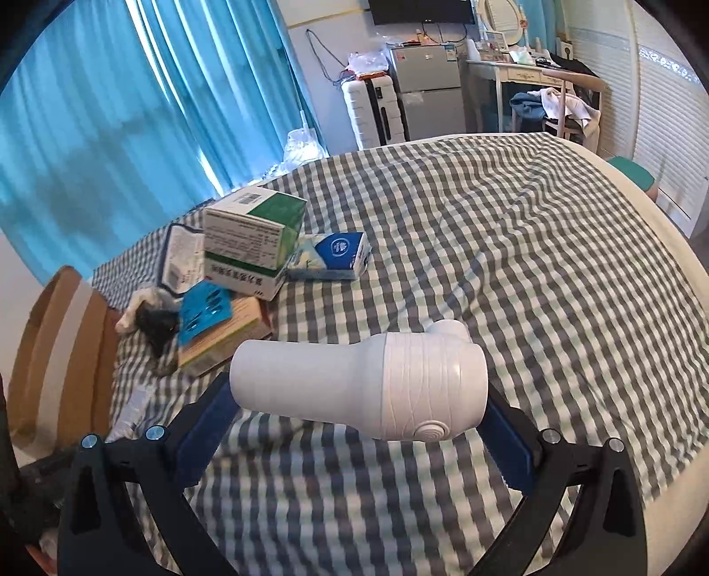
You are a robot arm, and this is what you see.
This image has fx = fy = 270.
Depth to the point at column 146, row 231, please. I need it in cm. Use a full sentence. The estimated depth of the point at column 146, row 231 from the camera is 102.3 cm.
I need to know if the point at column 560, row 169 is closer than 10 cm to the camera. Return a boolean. False
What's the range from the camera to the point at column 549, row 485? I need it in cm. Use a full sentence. From where the picture was taken, the point at column 549, row 485 is about 4.2 cm away.
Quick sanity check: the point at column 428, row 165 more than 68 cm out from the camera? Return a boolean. False
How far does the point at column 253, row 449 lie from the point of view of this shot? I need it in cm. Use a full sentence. In camera coordinates, the point at column 253, row 449 has a depth of 18.2 cm.
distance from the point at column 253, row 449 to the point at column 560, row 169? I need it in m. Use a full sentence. From the point at column 253, row 449 to the point at column 560, row 169 it is 0.504 m.
